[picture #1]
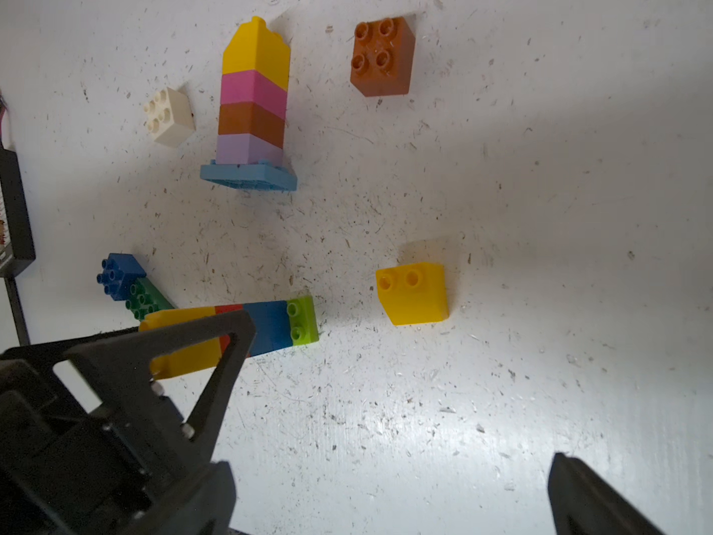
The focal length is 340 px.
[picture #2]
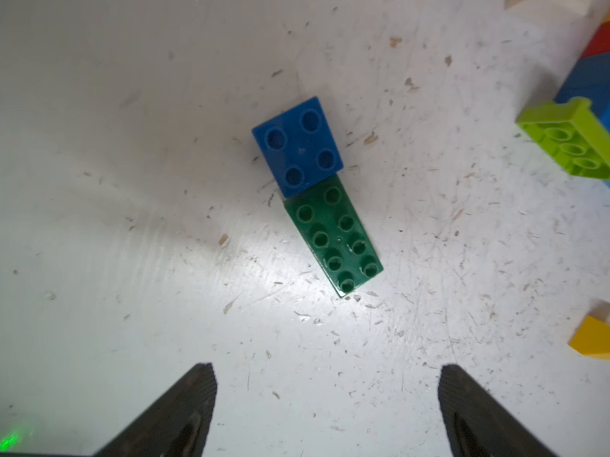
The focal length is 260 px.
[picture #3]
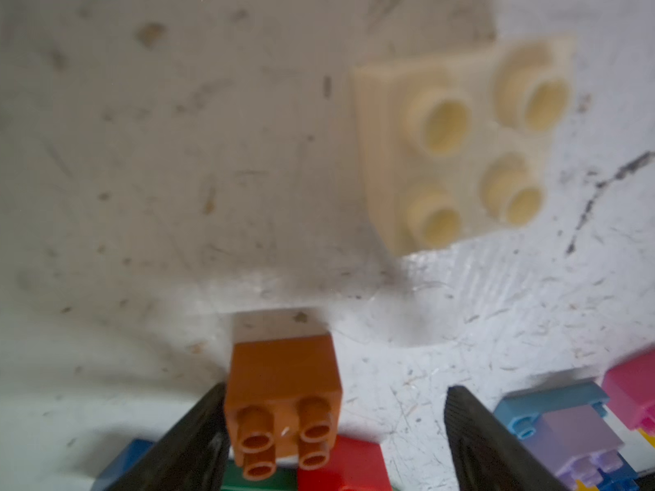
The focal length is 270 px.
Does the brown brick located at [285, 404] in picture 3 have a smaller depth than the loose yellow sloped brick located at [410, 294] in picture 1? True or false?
True
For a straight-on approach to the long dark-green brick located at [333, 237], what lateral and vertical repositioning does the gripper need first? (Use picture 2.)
0.3 cm right; 2.2 cm up
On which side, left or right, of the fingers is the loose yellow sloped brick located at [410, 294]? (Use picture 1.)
Right
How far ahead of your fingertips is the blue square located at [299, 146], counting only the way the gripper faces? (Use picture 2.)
5.7 cm
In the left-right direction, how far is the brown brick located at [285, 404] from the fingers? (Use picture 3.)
1.5 cm left
